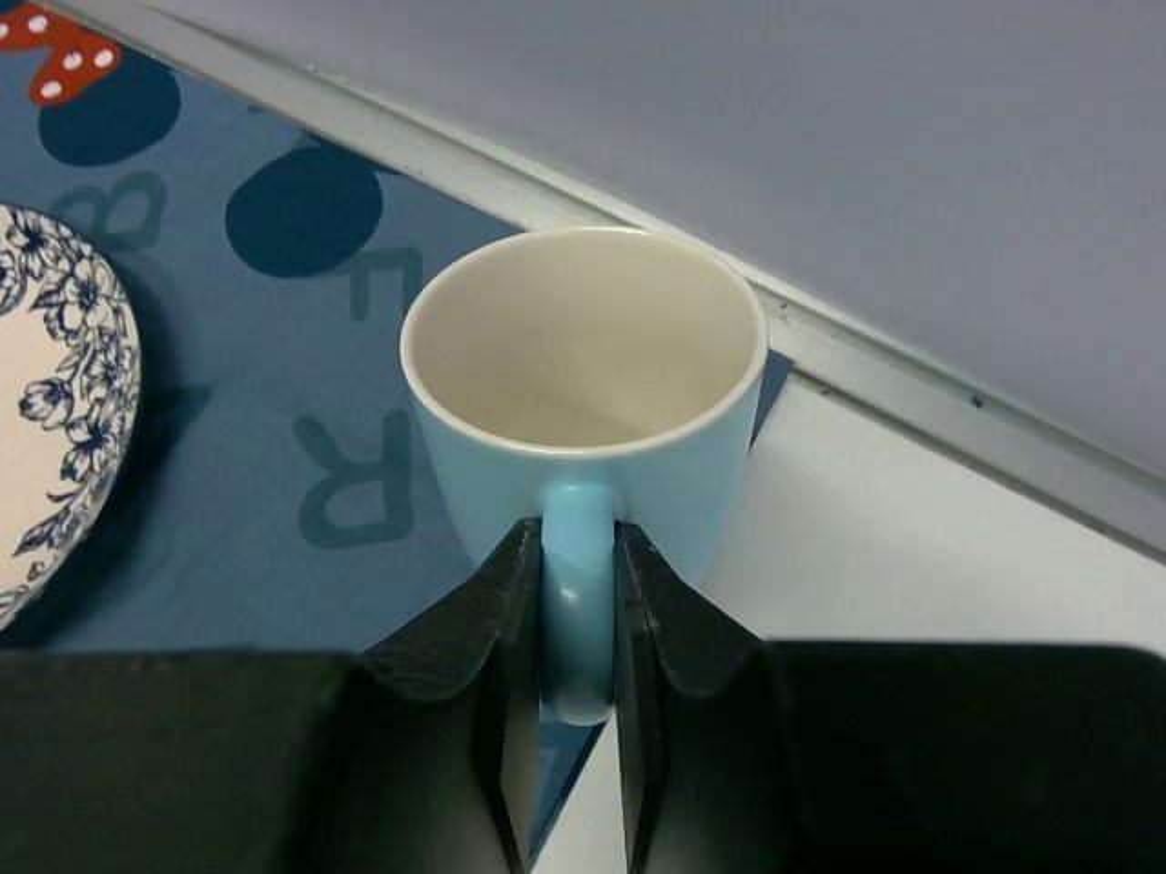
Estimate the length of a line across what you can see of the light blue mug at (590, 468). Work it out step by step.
True span ≈ 7.1 cm
Endpoints: (451, 512), (754, 417)
Span in pixels = √((754 - 451)² + (512 - 417)²) = 318 px
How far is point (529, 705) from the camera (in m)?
0.10
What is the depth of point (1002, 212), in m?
0.21
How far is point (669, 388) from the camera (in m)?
0.20
